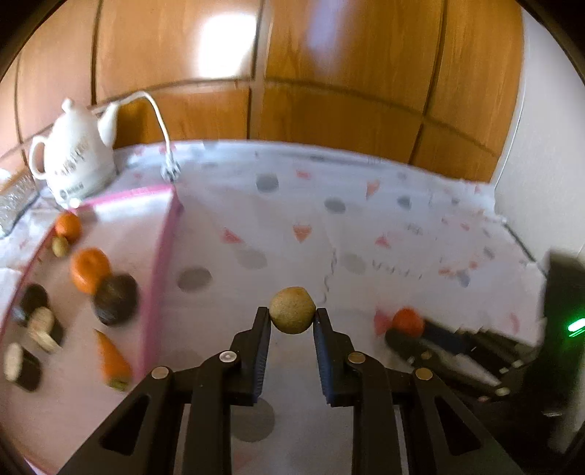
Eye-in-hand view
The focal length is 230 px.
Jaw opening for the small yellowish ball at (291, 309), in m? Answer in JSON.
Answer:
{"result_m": 0.023}
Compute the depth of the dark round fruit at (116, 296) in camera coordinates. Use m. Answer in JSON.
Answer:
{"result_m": 0.124}
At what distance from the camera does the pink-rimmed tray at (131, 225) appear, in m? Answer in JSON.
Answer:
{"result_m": 0.214}
